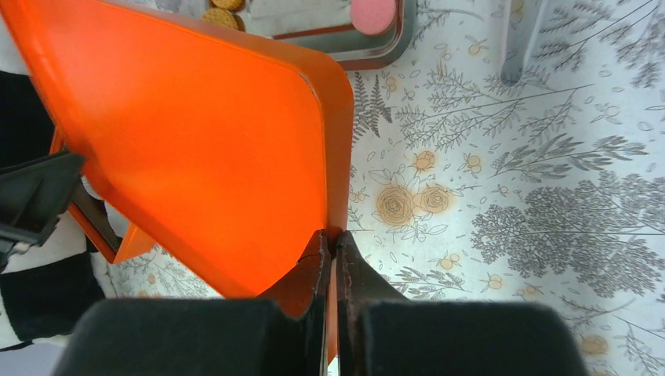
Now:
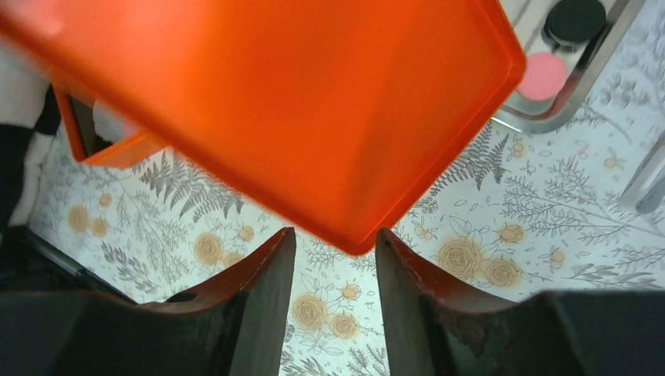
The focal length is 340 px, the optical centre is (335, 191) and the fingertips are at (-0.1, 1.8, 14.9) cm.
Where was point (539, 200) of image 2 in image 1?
[432, 118]
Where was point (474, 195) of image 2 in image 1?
[377, 143]
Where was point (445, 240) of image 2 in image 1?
[376, 193]
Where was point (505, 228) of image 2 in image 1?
[417, 158]
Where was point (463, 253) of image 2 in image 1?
[395, 198]
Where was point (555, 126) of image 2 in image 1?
[405, 44]
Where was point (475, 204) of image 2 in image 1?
[383, 151]
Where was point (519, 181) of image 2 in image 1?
[407, 111]
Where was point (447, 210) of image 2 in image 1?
[364, 168]
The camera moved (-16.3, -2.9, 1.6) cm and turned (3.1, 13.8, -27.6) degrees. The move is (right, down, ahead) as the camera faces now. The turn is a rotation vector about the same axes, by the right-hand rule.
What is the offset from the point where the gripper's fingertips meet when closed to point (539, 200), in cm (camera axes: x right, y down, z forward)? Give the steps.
In image 1: (432, 118)
Lens distortion: small
Without the rotation = (432, 118) rotated by (-3.1, -13.8, 27.6) degrees = (367, 171)
Shift in x = 367 - 539 = -172 px
Pixels from centre = 367 - 335 = 32 px
Depth = (focal length · move right - pixels from centre · move ahead) / shift = (340 · (-16.3) - 32 · 1.6) / (-172) = (-5542 - 51.2) / (-172) = -5593.2 / (-172) = 32.5 cm
Right of the camera ≈ 19.7 cm
Down from the camera ≈ 0.9 cm
From the fingertips = (right, down, depth) - fingertips = (19.7, 0.9, 32.5) - (-0.1, 1.8, 14.9) = (19.8, -0.9, 17.6) cm
Would the fingertips close on that exact spot? no
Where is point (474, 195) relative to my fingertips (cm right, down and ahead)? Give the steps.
In image 1: (377, 143)
Lens distortion: small
Without the rotation = (377, 143) rotated by (-3.1, -13.8, 27.6) degrees = (311, 167)
Shift in x = 311 - 474 = -163 px
Pixels from centre = 311 - 335 = -24 px
Depth = (focal length · move right - pixels from centre · move ahead) / shift = (340 · (-16.3) - (-24) · 1.6) / (-163) = (-5542 - (-38.4)) / (-163) = -5503.6 / (-163) = 33.8 cm
Right of the camera = (x - centre x) · depth / focal length = (474 - 335) · 33.8 / 340 = 13.8 cm
Down from the camera = (y - centre y) · depth / focal length = (195 - 191) · 33.8 / 340 = 0.4 cm
From the fingertips = (right, down, depth) - fingertips = (13.8, 0.4, 33.8) - (-0.1, 1.8, 14.9) = (13.9, -1.4, 18.9) cm
Would the fingertips close on that exact spot? no
